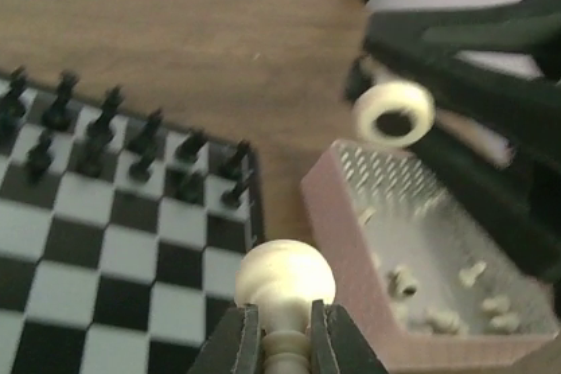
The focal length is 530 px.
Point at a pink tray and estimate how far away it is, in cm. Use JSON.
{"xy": [460, 351], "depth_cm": 37.1}
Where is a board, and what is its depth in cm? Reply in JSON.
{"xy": [10, 277], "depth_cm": 26.7}
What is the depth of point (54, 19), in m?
0.447
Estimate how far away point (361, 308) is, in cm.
35.8
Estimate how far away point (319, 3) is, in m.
0.745
